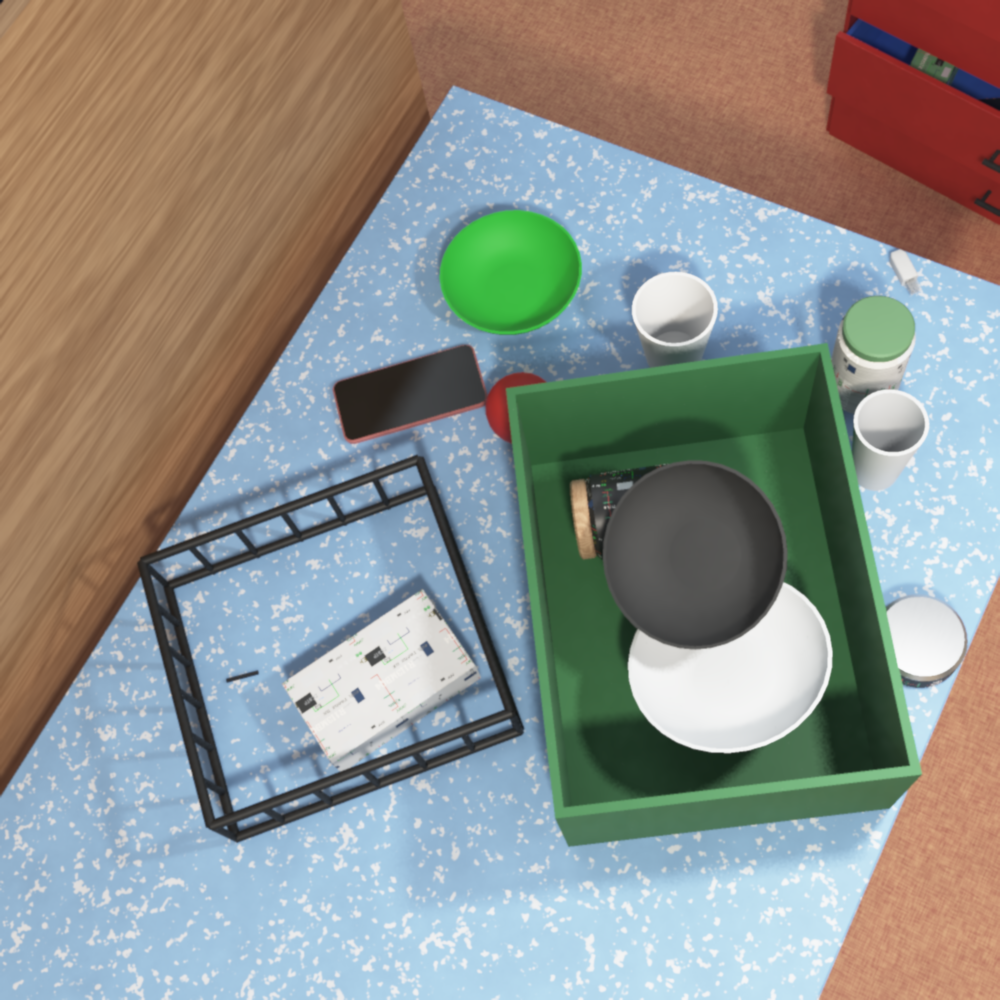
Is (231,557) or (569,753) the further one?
(231,557)

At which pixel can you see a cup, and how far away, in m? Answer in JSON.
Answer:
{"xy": [886, 432], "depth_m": 1.354}

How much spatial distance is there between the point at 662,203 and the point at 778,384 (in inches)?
12.87

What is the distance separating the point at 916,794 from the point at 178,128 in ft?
4.917

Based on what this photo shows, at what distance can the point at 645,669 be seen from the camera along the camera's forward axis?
125.9 cm

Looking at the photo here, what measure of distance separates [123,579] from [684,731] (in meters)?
0.669

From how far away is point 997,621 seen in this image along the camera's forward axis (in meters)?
2.193

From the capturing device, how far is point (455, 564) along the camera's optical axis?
130.1 cm

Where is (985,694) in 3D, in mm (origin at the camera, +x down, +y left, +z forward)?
(308, -769, 2152)

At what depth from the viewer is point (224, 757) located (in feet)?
4.416

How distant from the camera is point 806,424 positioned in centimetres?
138.2

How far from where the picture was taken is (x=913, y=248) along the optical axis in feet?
8.083

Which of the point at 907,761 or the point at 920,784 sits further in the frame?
the point at 920,784

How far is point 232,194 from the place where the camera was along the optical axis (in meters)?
1.395

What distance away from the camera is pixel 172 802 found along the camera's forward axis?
1335mm

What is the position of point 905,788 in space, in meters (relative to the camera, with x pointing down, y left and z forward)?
(0.246, -0.345, 1.158)

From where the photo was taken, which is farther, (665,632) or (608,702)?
(608,702)

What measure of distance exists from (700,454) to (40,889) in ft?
2.573

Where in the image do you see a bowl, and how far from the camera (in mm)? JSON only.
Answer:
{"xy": [695, 554], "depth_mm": 1241}
